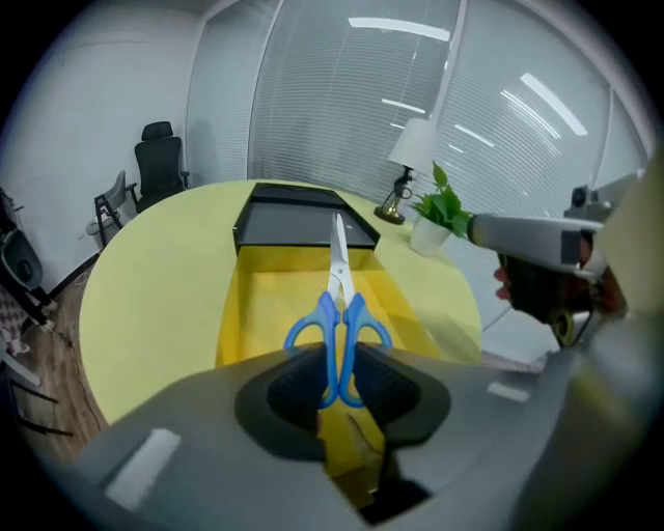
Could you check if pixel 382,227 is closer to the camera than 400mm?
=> No.
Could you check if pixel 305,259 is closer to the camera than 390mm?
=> Yes.
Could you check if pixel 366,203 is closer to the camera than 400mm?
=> No.
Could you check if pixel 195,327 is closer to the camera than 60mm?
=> No.
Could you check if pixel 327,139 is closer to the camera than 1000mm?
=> Yes.
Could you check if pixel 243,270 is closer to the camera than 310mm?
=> Yes.
